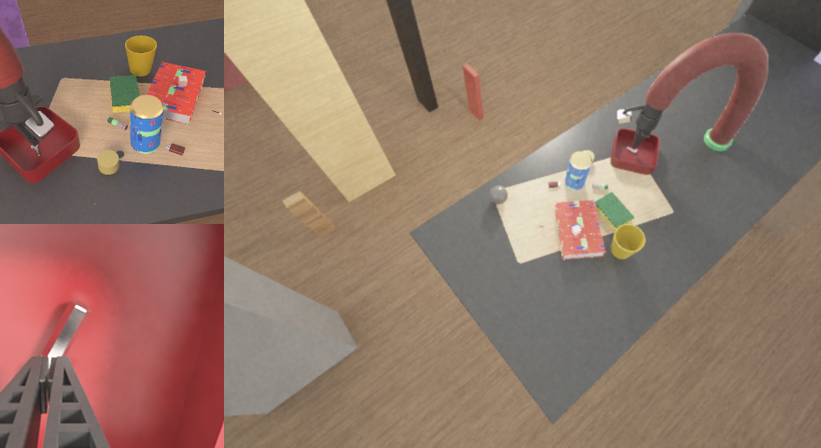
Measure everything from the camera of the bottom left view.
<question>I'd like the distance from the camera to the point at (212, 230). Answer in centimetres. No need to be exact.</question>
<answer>Relative to the camera, the point at (212, 230) sits at a depth of 13 centimetres.</answer>
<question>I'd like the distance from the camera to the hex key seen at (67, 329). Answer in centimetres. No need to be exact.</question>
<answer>Relative to the camera, the hex key seen at (67, 329) sits at a depth of 13 centimetres.</answer>
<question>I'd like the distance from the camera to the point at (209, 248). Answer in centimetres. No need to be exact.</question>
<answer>Relative to the camera, the point at (209, 248) sits at a depth of 13 centimetres.</answer>
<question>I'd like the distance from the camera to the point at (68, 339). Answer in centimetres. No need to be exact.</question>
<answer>Relative to the camera, the point at (68, 339) sits at a depth of 13 centimetres.</answer>
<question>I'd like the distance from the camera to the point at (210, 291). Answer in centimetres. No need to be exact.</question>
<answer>Relative to the camera, the point at (210, 291) sits at a depth of 13 centimetres.</answer>
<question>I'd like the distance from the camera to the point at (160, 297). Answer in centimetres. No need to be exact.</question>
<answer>Relative to the camera, the point at (160, 297) sits at a depth of 13 centimetres.</answer>
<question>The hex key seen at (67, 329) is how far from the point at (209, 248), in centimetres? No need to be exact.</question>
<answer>Going straight from the point at (209, 248) to the hex key seen at (67, 329) covers 6 centimetres.</answer>
